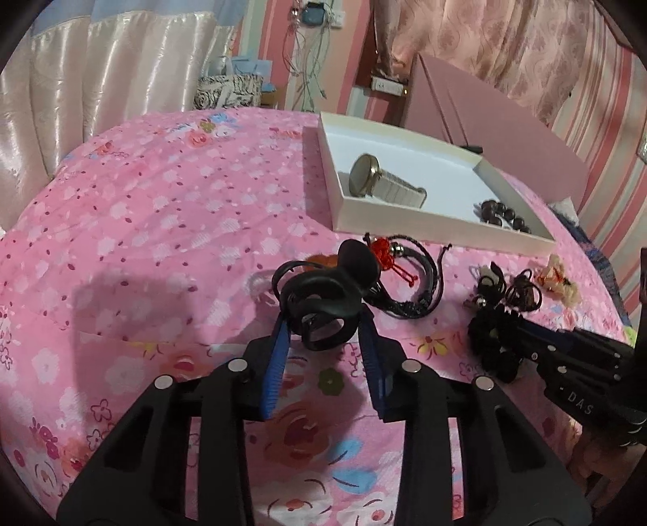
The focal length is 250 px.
Can you tell me which is farther away, the point at column 246, row 372 or the pink headboard at column 497, row 121?
[A] the point at column 246, row 372
[B] the pink headboard at column 497, row 121
Answer:
[B] the pink headboard at column 497, row 121
How much further from the camera does the point at column 161, row 176 appear to be than the point at column 509, row 387?
[A] 13.1 cm
[B] 5.4 cm
[C] 3.5 cm
[D] 8.4 cm
Answer:
[D] 8.4 cm
Which is nearer to the camera, would you say: the point at column 417, row 238 or the pink floral sheet at column 161, row 211?
[A] the point at column 417, row 238
[B] the pink floral sheet at column 161, row 211
Answer:
[B] the pink floral sheet at column 161, row 211
